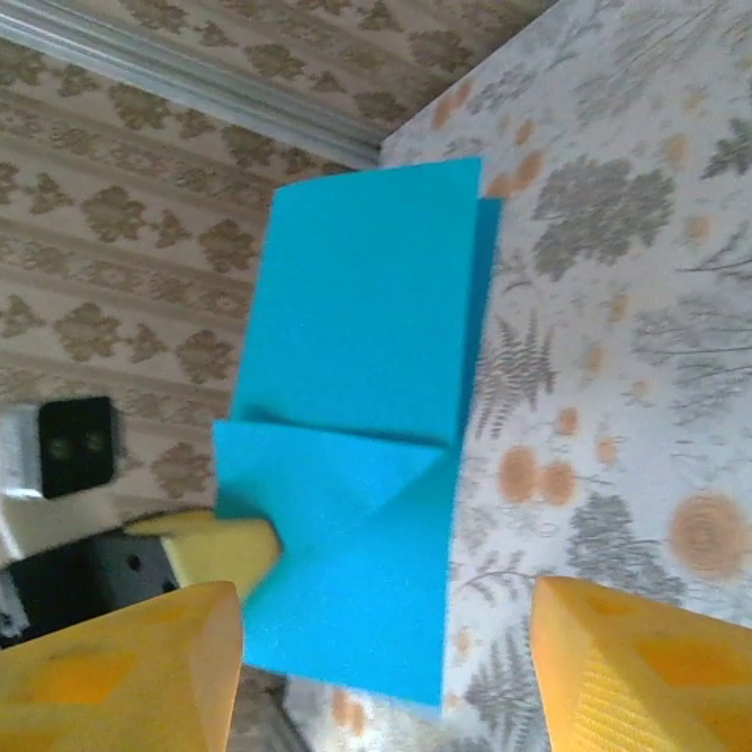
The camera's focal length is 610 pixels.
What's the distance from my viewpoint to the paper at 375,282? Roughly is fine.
~22 cm

